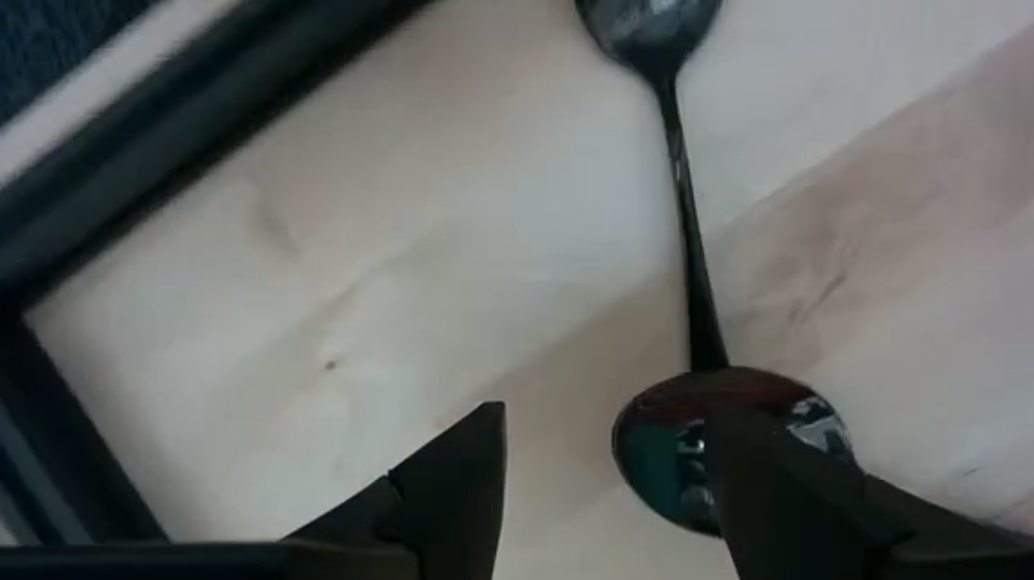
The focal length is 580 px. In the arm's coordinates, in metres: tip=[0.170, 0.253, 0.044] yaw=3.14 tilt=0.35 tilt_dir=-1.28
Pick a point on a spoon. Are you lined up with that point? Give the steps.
Spoon: at (647, 33)
Where the gripper would land: (609, 394)
Offset right in the image ~ 0.010 m
Offset up in the image ~ 0.090 m
Image right, in the arm's axes = (cos(yaw), sin(yaw)) = (cos(3.14), sin(3.14)) = (-1.000, 0.002)
Image up, in the arm's axes = (-sin(yaw), cos(yaw)) = (-0.002, -1.000)
Move = offset right * image right + offset up * image up = 0.010 * (-1.000, 0.002) + 0.090 * (-0.002, -1.000) = (-0.010, -0.090) m
Target = tip + move = (0.170, 0.253) + (-0.010, -0.090) = (0.160, 0.163) m
Length of the move = sqrt((-0.010)**2 + (-0.090)**2) = 0.091 m
Lined up (within 0.02 m)? 0.091 >= 0.02, so no
